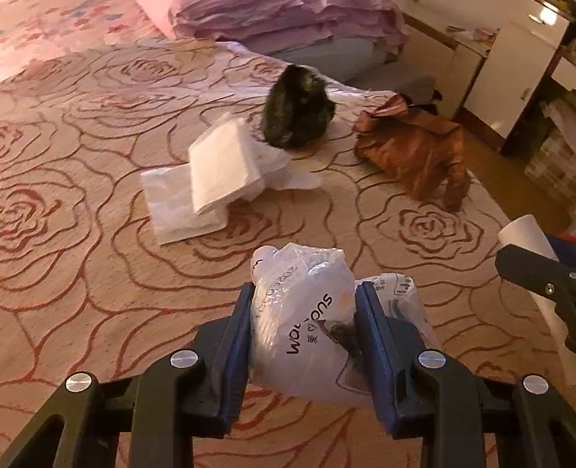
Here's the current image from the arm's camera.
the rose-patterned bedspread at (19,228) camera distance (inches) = 7.1
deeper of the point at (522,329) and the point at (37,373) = point at (522,329)
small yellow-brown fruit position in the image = Not in this picture.
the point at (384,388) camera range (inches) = 2.9
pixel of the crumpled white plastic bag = (305,325)
